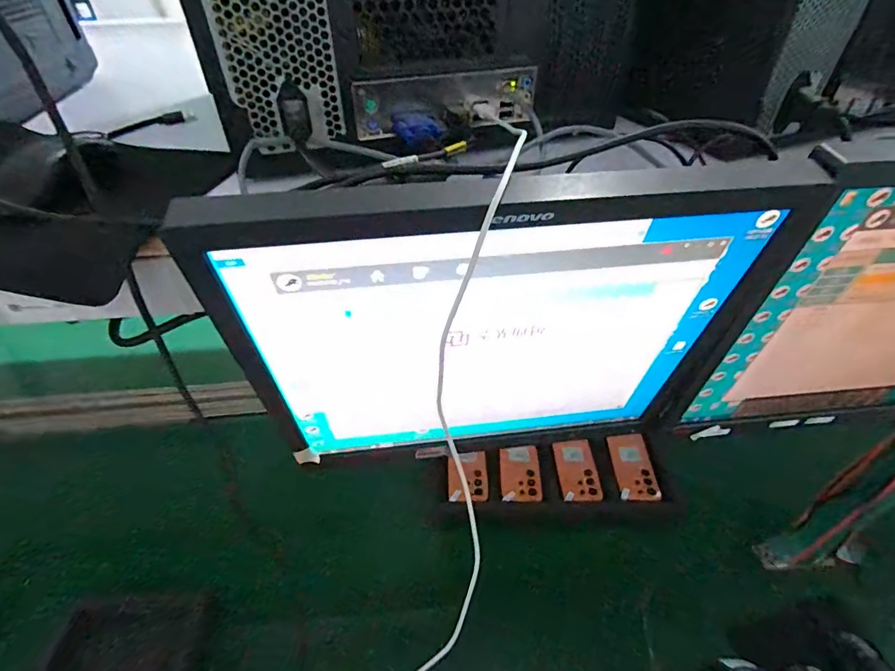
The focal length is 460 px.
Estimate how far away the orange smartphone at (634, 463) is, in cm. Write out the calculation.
Opposite edges: (625, 434), (643, 502)
True size across the view ≈ 14.3 cm
Size in pixels = √((643 - 625)² + (502 - 434)²) = 70 px
Distance from the camera = focal length × true size / size in pixels = 460 × 14.3 / 70 = 94.0 cm
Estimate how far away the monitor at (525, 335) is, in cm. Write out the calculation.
Opposite edges: (161, 238), (831, 191)
True size across the view ≈ 56.1 cm
Size in pixels = √((831 - 161)² + (238 - 191)²) = 672 px
Distance from the camera = focal length × true size / size in pixels = 460 × 56.1 / 672 = 38.4 cm
